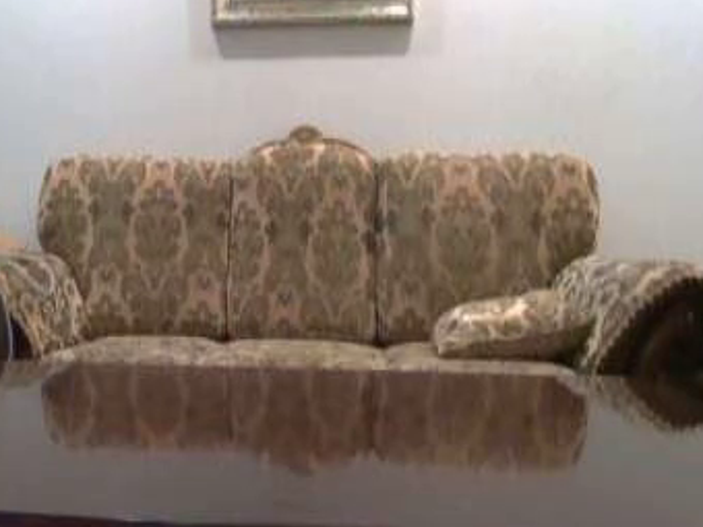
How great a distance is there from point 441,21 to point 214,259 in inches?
45.02

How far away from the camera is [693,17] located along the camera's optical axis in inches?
111.48

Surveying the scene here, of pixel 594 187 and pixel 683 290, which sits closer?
pixel 683 290

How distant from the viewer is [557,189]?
8.191 feet

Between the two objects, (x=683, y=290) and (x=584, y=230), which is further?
(x=584, y=230)

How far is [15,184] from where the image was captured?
2.73 m

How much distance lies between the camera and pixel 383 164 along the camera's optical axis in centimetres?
254.2

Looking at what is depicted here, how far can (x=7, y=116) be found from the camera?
2.73m

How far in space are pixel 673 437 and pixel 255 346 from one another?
4.174ft

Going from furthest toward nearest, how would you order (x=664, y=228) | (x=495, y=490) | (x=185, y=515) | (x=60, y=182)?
1. (x=664, y=228)
2. (x=60, y=182)
3. (x=495, y=490)
4. (x=185, y=515)

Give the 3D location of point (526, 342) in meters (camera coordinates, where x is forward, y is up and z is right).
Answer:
(1.983, -0.170, 0.480)

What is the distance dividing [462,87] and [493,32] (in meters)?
0.19

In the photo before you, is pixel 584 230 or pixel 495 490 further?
pixel 584 230

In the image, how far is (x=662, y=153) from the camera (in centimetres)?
283.6

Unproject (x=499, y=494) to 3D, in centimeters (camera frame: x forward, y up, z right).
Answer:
(79.3, -20.1, 16.7)

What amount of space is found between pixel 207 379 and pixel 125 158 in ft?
4.64

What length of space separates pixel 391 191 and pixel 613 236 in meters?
0.93

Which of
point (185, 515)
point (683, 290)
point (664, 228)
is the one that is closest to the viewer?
point (185, 515)

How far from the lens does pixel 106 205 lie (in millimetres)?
2449

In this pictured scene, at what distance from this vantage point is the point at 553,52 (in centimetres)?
281.4

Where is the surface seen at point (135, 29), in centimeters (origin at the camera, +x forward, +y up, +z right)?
(274.8, 72.4, -89.6)

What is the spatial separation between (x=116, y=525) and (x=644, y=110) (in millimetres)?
2635

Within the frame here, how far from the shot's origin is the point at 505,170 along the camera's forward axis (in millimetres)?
2521
